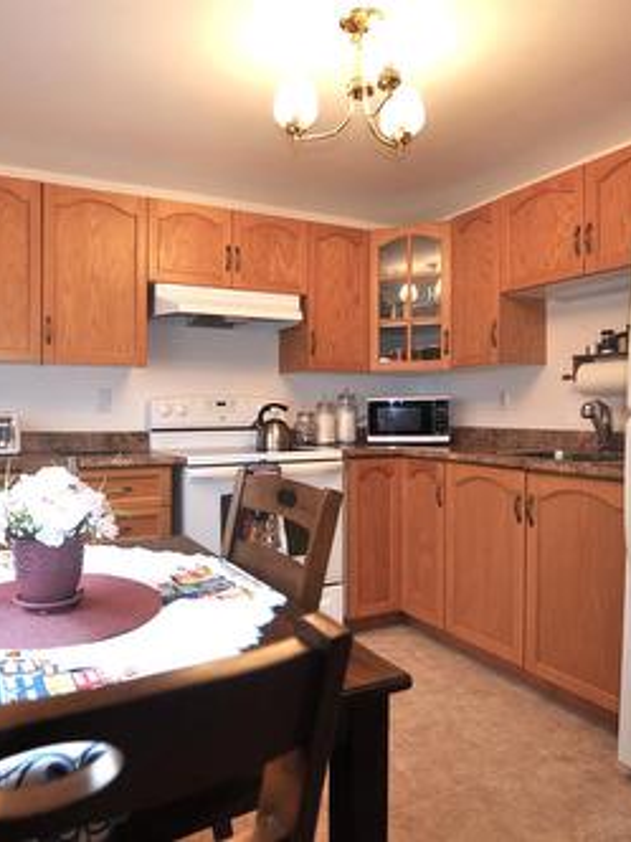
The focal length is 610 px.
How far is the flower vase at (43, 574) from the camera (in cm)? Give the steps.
Endpoints: (35, 539), (35, 610)
Physical size ≈ 12.0 cm
Size in pixels = 610 − 539 = 71 px
Depth = focal length × physical size / size in pixels = 610 × 12.0 / 71 = 103.1 cm
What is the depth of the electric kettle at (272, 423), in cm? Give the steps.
Endpoints: (274, 401), (274, 452)
Physical size ≈ 26.6 cm
Size in pixels = 452 − 401 = 51 px
Depth = focal length × physical size / size in pixels = 610 × 26.6 / 51 = 318.2 cm
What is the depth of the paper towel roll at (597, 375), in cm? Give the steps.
Endpoints: (573, 380), (627, 376)
Physical size ≈ 22.3 cm
Size in pixels = √((627 − 573)² + (380 − 376)²) = 54 px
Depth = focal length × physical size / size in pixels = 610 × 22.3 / 54 = 251.9 cm
